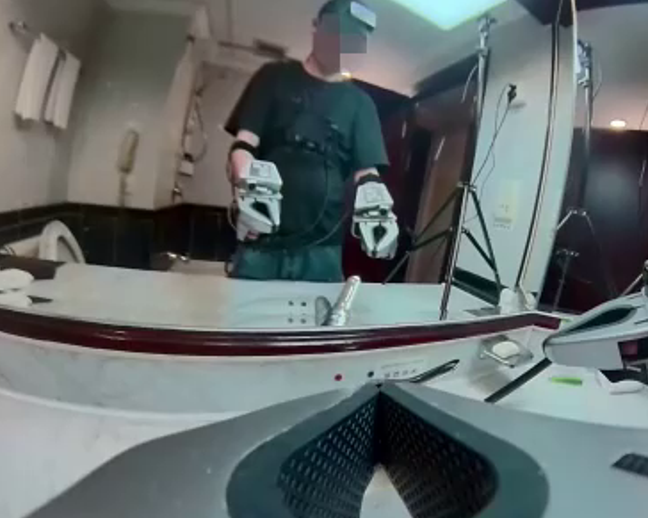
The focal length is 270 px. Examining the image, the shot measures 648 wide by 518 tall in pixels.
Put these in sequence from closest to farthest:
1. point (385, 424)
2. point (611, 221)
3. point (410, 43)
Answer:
point (385, 424) → point (611, 221) → point (410, 43)

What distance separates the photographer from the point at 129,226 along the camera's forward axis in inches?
60.55

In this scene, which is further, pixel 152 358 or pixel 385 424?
pixel 152 358

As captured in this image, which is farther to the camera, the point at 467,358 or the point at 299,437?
the point at 467,358

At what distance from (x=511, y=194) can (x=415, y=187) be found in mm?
1187

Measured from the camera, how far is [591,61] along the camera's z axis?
491 millimetres

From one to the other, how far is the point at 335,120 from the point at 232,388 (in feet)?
2.671

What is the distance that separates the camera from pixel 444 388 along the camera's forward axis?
0.433 meters

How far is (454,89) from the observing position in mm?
1542

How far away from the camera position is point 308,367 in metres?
0.360

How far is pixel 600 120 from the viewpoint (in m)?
0.522

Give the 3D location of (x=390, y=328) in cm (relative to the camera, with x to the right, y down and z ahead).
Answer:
(9.8, 10.6, 38.8)

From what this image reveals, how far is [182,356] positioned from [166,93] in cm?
172.1

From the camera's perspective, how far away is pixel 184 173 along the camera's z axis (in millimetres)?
1999

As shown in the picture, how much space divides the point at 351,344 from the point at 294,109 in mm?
756

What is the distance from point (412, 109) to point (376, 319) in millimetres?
1901

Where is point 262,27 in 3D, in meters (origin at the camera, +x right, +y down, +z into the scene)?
(-0.506, -1.623, 1.552)

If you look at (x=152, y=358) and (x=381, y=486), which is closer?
(x=381, y=486)

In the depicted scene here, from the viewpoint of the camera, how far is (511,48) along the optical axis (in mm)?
821

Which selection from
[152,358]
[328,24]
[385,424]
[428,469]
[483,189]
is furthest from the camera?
[483,189]

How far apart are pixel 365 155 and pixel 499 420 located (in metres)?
0.925

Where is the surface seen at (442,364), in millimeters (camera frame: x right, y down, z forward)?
(207, 193, 433)

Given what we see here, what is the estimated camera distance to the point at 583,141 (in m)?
0.583
